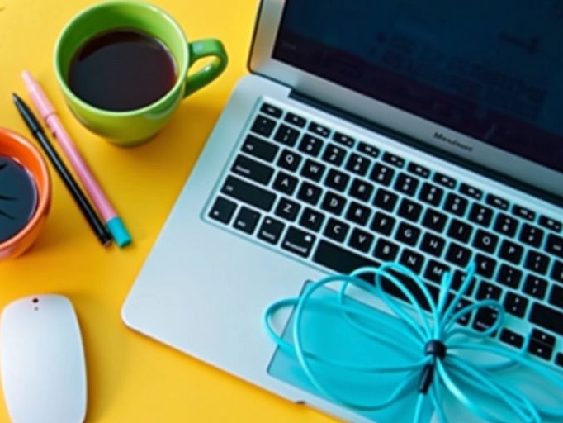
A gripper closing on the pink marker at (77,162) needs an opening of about 1.0 cm.
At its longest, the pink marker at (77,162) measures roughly 14.2 cm.
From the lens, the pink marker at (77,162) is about 90.6 cm away.
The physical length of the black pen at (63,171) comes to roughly 12.5 cm.
